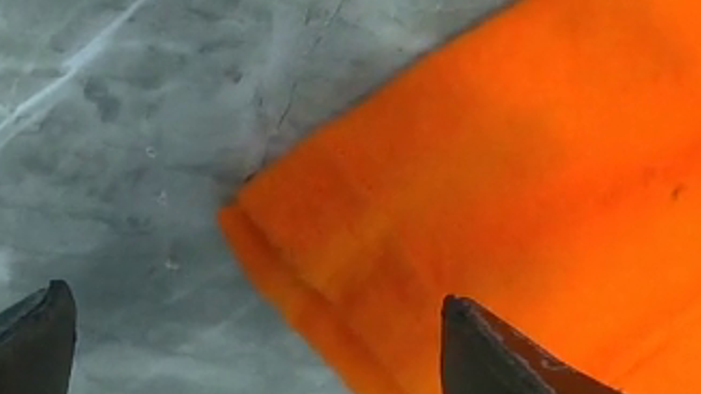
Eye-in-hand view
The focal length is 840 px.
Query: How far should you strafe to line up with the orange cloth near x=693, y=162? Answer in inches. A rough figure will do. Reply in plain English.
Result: Lining my fingers up with the orange cloth near x=693, y=162 takes a sideways move of 4 in right.
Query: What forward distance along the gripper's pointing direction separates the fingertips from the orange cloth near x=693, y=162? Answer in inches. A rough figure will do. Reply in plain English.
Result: The forward offset of the orange cloth near x=693, y=162 from the gripper's fingertips along the tool axis is 2 in.
